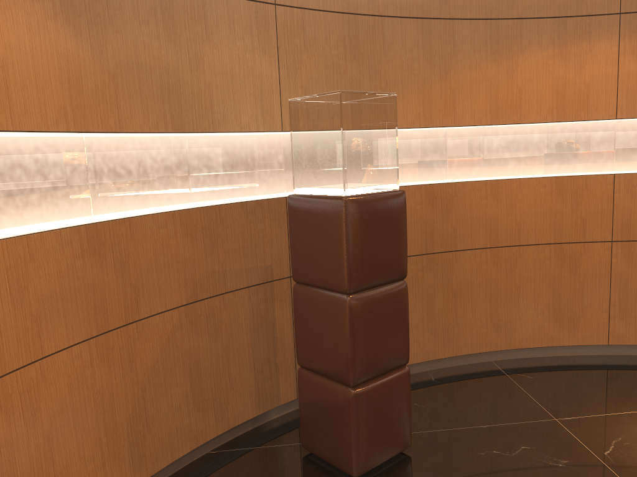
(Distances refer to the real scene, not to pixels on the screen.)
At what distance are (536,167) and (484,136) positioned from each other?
48 centimetres

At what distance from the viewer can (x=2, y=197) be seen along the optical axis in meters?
2.09

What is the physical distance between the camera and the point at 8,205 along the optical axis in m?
2.12

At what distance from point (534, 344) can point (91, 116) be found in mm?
3604

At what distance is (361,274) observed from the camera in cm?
273

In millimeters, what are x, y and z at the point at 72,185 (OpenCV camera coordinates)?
(-1065, -230, 2388)

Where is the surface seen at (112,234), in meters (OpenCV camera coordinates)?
(-0.96, -0.02, 2.58)

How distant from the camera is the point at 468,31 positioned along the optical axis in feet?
12.9

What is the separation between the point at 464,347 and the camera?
14.0ft

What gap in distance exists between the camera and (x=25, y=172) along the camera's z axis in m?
2.18

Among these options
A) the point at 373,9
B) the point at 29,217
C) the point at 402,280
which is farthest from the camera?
the point at 373,9

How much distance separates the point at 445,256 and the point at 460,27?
5.39ft

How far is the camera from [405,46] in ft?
12.5

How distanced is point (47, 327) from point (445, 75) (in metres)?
3.02

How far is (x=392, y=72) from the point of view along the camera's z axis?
378 centimetres

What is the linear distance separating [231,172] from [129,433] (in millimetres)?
1479

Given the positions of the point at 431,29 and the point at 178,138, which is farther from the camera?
the point at 431,29

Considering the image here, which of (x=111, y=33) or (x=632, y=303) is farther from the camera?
(x=632, y=303)

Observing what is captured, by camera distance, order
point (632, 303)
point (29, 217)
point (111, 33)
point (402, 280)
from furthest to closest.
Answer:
point (632, 303) > point (402, 280) > point (111, 33) > point (29, 217)

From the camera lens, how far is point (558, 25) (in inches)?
157

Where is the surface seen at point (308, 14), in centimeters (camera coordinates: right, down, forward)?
(-6, -139, 343)

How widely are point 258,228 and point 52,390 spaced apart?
1451 millimetres

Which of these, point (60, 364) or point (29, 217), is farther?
point (60, 364)
